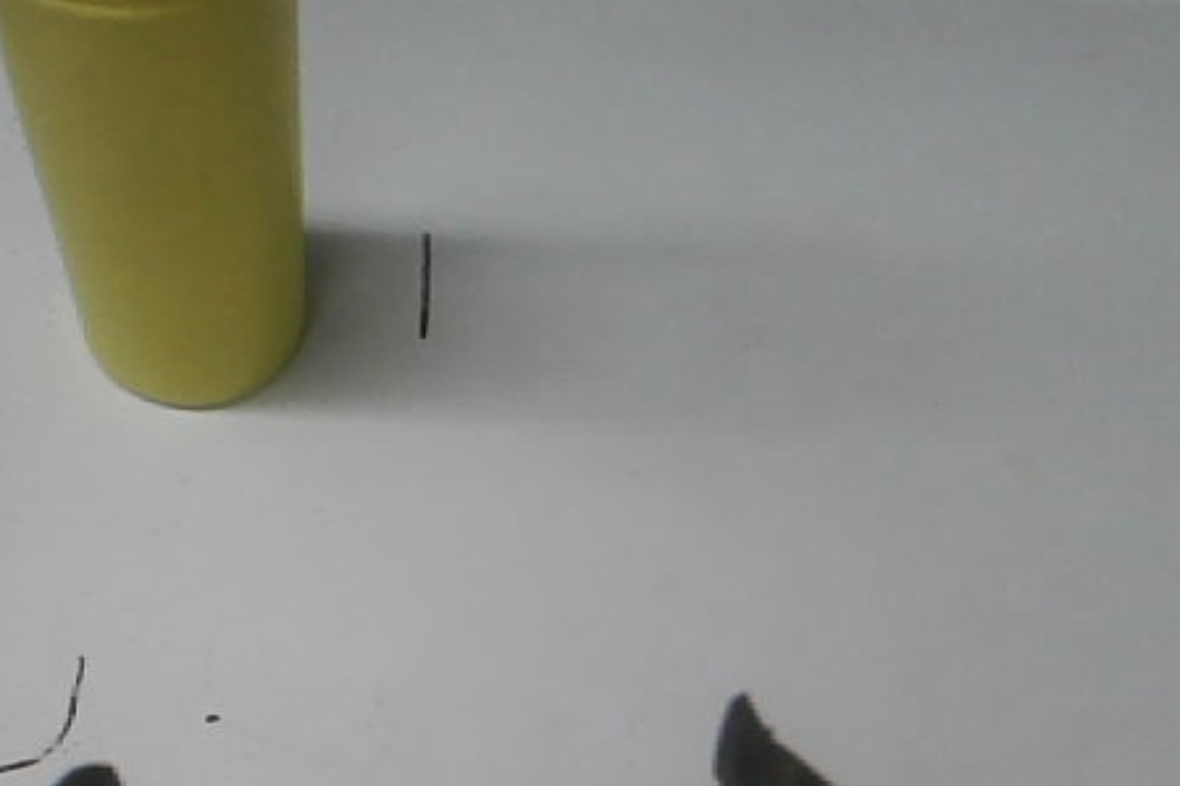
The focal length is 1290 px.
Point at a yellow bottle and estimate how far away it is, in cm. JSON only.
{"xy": [140, 9], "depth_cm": 23.4}
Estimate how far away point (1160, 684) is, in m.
0.34
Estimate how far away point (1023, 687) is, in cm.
33.5
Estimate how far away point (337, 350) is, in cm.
37.2
